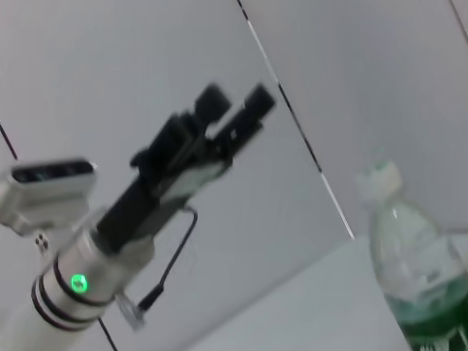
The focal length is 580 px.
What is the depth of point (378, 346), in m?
0.56
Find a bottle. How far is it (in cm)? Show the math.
Position in the image: (422, 278)
Opposite edges: (384, 291), (459, 255)
Size in pixels = √((459 - 384)² + (291 - 255)²) = 83 px
Physical size ≈ 5.7 cm
Depth = focal length × physical size / size in pixels = 580 × 5.7 / 83 = 39.8 cm
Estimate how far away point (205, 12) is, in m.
0.94
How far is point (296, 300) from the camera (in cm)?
81.5
